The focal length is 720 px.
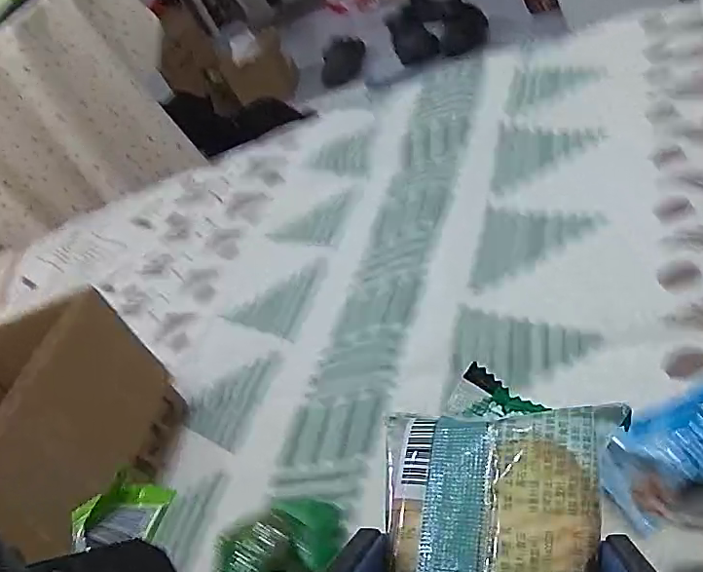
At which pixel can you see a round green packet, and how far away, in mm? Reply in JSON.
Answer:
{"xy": [279, 535], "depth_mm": 250}

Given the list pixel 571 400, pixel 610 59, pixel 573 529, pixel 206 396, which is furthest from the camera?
pixel 610 59

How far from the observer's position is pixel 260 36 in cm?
223.1

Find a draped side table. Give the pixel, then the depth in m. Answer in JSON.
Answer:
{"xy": [17, 121], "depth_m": 0.925}

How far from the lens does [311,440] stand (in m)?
0.333

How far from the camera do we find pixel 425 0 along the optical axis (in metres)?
1.960

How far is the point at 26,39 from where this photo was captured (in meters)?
0.894

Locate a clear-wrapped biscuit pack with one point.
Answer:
(499, 511)

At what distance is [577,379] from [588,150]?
167 mm

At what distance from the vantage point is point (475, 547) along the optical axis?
120 millimetres

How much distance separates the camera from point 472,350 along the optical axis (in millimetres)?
321

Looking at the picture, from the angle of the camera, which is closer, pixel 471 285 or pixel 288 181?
pixel 471 285

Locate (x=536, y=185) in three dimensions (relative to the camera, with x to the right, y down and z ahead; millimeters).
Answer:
(101, -57, 392)

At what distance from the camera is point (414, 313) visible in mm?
364

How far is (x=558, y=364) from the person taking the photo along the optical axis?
0.290m

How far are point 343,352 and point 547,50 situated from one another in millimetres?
297

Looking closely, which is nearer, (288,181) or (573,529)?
(573,529)

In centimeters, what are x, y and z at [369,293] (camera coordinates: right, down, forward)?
(1.0, 0.4, 40.1)

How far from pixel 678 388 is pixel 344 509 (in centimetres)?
14.3

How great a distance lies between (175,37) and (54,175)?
1.286 metres
